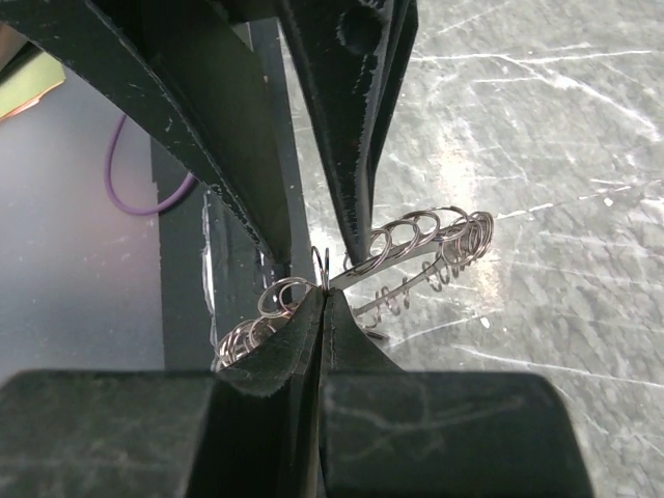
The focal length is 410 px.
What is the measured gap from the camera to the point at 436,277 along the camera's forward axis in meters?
0.347

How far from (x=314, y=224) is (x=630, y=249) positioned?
0.864ft

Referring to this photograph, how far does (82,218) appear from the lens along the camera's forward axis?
45.4 cm

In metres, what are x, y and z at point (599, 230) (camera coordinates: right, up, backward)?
(0.210, 0.013, -0.328)

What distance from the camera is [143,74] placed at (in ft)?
0.266

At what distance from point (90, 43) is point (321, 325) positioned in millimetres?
79

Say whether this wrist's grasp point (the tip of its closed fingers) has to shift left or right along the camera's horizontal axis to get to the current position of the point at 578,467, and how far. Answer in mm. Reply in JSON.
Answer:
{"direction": "right", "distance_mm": 23}

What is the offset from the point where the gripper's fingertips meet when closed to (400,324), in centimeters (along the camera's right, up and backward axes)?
(5.7, -4.6, -19.3)

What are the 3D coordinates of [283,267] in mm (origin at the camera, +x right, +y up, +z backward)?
(-53, -19, -385)

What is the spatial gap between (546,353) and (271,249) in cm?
26.7

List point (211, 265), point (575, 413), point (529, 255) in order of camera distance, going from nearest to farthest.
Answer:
1. point (575, 413)
2. point (529, 255)
3. point (211, 265)

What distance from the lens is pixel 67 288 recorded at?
16.92 inches

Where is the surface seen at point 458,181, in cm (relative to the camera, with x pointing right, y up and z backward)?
(10.7, 6.0, -36.8)

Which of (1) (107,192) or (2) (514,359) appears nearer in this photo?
(2) (514,359)

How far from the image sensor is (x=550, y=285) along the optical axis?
324 millimetres

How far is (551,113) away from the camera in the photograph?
14.44 inches

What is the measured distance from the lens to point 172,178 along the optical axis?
43.7cm

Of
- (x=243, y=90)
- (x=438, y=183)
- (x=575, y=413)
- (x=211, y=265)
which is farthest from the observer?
(x=211, y=265)

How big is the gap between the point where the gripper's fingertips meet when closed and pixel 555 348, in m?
0.242

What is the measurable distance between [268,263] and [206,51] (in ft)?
0.991

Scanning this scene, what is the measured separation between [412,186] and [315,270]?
0.118 meters

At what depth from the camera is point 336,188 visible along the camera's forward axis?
10.8 cm

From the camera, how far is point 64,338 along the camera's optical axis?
41.2cm

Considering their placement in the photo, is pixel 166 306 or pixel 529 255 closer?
pixel 529 255

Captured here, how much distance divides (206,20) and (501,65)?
14.71 inches

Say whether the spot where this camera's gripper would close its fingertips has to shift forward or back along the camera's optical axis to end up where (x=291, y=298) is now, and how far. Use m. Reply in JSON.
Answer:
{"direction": "forward", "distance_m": 0.226}

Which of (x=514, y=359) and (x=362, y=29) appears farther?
(x=514, y=359)
